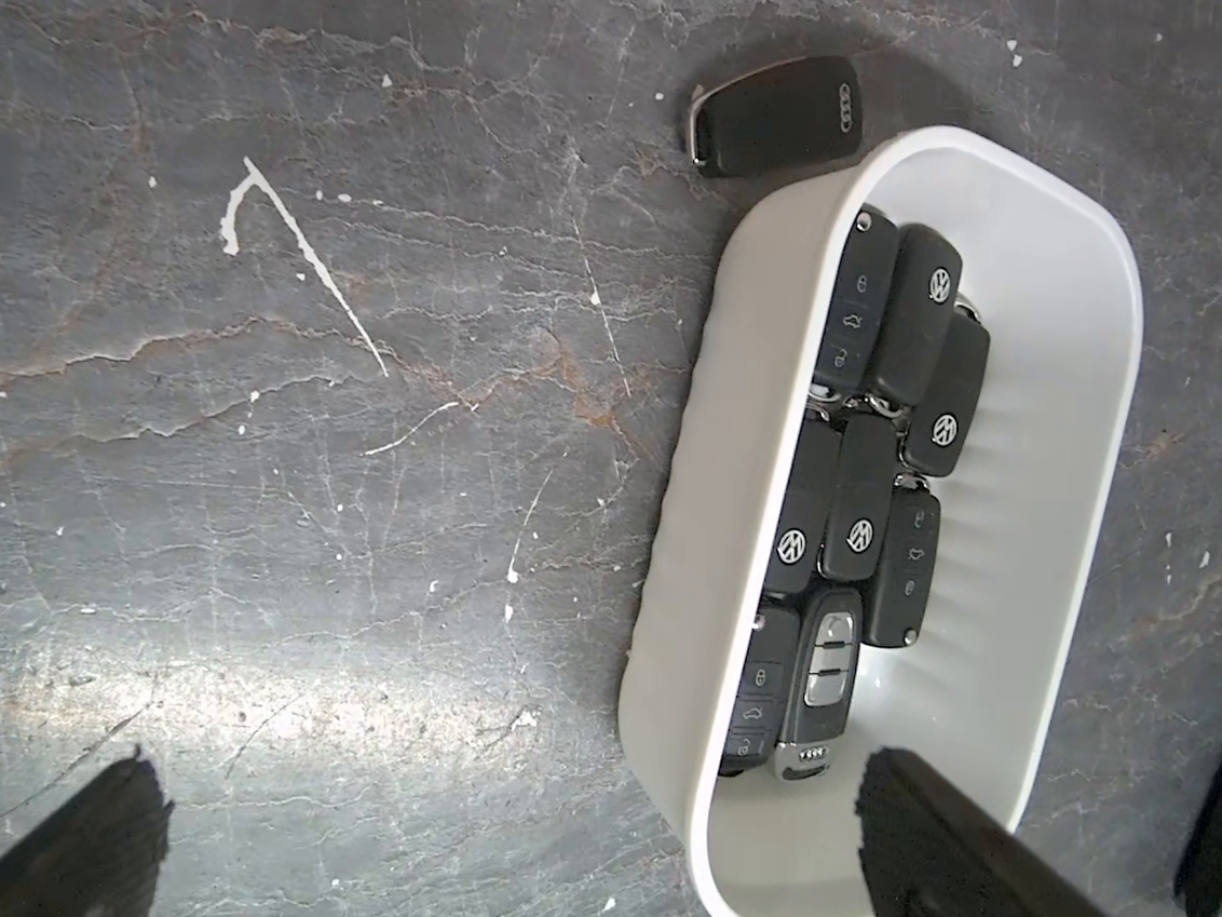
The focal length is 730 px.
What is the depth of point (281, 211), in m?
0.206
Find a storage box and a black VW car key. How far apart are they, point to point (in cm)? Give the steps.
Storage box: pixel (955, 700), depth ≈ 30.3 cm
Black VW car key: pixel (897, 592), depth ≈ 30.1 cm
Gap in the image plane ≈ 5.0 cm
Depth gap = 30.3 - 30.1 = 0.2 cm
Straight-line distance = √(gap in the image plane² + depth gap²) = √(5.0² + 0.2²) = 5.0 cm
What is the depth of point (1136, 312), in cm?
26.6
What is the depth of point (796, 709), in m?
0.289
